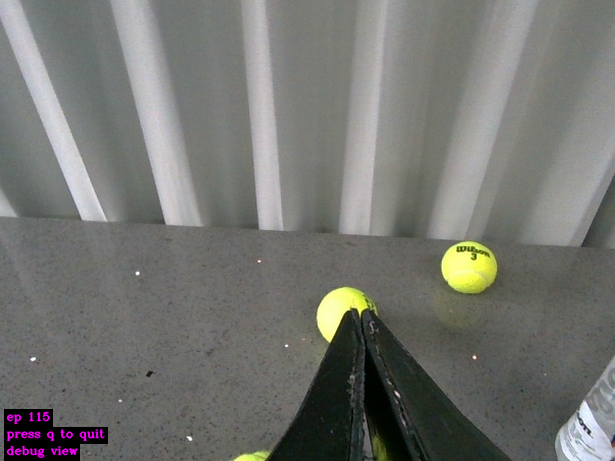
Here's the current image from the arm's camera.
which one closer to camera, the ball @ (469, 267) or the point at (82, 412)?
The point at (82, 412) is the nearer one.
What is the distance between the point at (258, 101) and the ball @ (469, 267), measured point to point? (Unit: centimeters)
Straight line: 34.7 centimetres.
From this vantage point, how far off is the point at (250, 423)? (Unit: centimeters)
About 37.8 centimetres from the camera.
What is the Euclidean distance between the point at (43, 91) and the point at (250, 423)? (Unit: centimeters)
Best guess: 49.6 centimetres.
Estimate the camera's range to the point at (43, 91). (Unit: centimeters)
54.0 centimetres from the camera.
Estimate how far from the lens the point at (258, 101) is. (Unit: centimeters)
53.8 centimetres from the camera.
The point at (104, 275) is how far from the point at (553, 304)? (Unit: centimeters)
Roughly 60.8 centimetres.
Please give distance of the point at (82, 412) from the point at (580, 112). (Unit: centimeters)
Somewhere around 68.1 centimetres.
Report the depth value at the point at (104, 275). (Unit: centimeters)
Its depth is about 55.7 centimetres.
